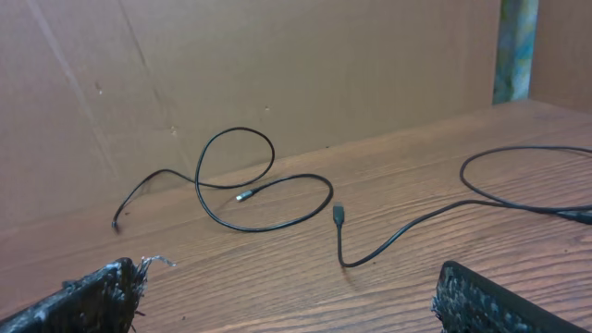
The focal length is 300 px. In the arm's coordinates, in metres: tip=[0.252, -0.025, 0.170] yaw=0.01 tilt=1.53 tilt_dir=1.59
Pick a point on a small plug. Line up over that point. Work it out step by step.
Small plug: pixel (338, 207)
Going straight down, the gripper lands: below the image
Offset right in the image ≈ 0.021 m
Offset up in the image ≈ 0.285 m
Image right, in the arm's axes = (cos(yaw), sin(yaw)) = (cos(0.01), sin(0.01)) = (1.000, 0.010)
Image up, in the arm's axes = (-sin(yaw), cos(yaw)) = (-0.010, 1.000)
Move = offset right × image right + offset up × image up = 0.021 × (1.000, 0.010) + 0.285 × (-0.010, 1.000) = (0.018, 0.285) m
Goal = tip + move = (0.252, -0.025) + (0.018, 0.285) = (0.270, 0.260) m
Length of the move = √(0.018² + 0.285²) = 0.286 m
Lined up before the move (within 0.02 m)? 0.286 ≥ 0.02, so no
